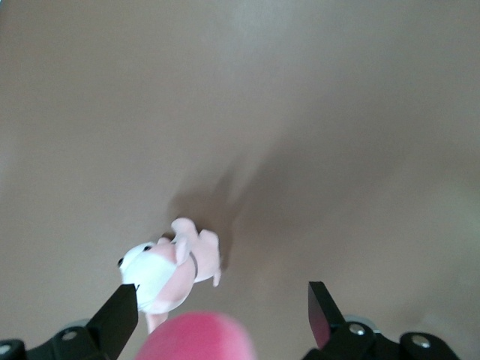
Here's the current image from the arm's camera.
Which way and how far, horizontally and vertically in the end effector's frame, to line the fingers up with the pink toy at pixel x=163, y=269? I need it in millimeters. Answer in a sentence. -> The sideways and vertical offset from the gripper's axis to the pink toy at pixel x=163, y=269 is 99 mm left and 96 mm down.
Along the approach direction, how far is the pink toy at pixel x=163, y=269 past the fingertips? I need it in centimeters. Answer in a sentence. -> The approach-axis offset between the TCP and the pink toy at pixel x=163, y=269 is 24.4 cm.
